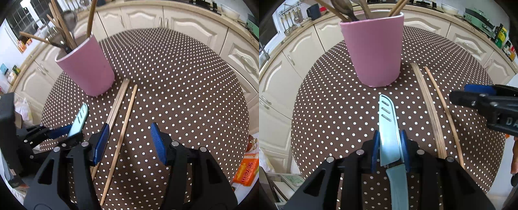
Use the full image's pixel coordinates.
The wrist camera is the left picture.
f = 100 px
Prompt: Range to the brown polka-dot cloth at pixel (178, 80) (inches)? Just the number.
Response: 7.0

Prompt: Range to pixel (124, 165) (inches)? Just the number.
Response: 5.2

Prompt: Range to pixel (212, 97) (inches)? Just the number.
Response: 5.7

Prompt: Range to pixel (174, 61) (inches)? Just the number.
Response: 8.0

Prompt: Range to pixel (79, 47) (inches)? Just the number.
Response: 4.4

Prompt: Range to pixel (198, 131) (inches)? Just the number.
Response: 5.0

